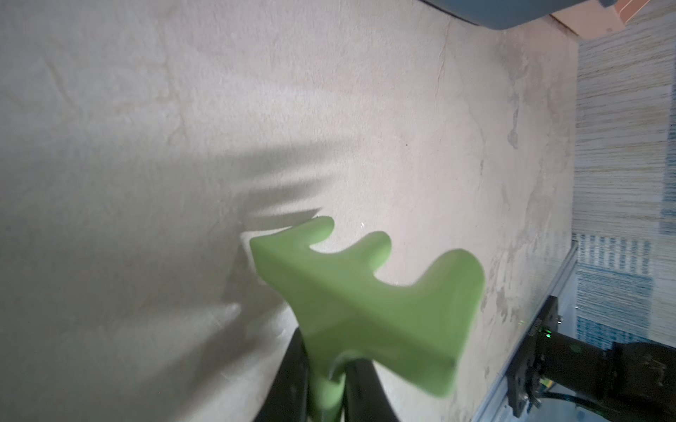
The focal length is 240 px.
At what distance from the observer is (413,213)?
0.494ft

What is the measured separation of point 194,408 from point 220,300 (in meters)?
0.036

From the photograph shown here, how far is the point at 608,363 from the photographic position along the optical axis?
0.958 ft

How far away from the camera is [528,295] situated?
0.322 metres

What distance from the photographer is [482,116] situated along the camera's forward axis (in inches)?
7.97

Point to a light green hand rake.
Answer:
(365,303)

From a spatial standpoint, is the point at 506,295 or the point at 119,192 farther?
the point at 506,295

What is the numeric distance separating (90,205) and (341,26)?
0.112 metres

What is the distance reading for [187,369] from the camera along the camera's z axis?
3.12 inches

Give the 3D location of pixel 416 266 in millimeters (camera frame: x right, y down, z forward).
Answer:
(58, 39, 157)

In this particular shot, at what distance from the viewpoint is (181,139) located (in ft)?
0.242

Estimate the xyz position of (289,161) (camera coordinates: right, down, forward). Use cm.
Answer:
(-1.6, -1.7, 9.6)

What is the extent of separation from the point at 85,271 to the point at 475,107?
24.6 centimetres

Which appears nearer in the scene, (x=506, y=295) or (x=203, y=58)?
(x=203, y=58)

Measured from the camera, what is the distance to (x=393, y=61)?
130 mm

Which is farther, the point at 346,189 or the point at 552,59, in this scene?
the point at 552,59

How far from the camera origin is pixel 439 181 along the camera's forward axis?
0.168m

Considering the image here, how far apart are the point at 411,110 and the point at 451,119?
5.0cm
